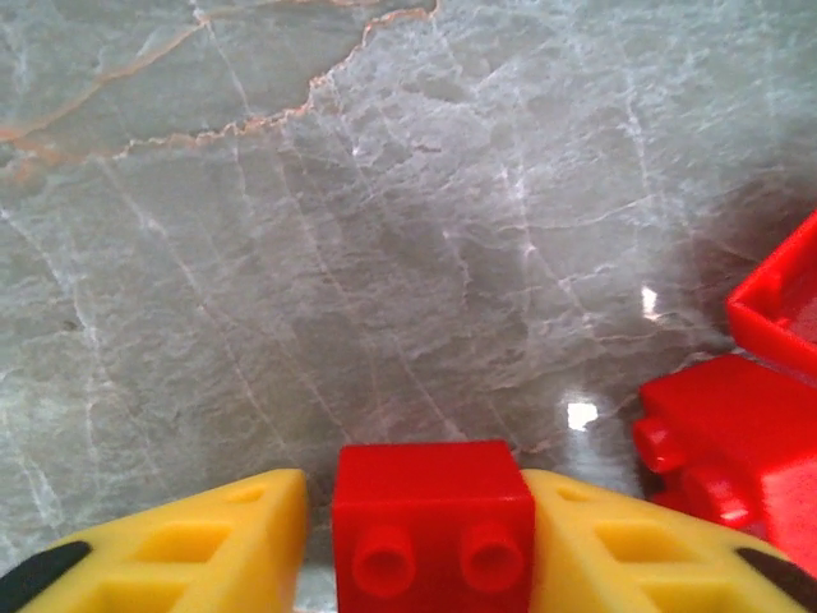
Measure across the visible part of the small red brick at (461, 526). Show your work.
Physical size ≈ 3.1 cm
Endpoints: (332, 526), (534, 526)
Size in the image = 534 − 332 = 202 px
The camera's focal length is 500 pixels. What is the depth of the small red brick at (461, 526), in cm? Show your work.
Distance from the camera = focal length × physical size / size in the image = 500 × 3.1 / 202 = 7.7 cm
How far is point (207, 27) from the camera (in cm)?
7.8
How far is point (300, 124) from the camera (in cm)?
8.2
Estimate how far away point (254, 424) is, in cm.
9.2
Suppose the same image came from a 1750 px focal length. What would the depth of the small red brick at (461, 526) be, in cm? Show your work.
Distance from the camera = focal length × physical size / size in the image = 1750 × 3.1 / 202 = 26.9 cm
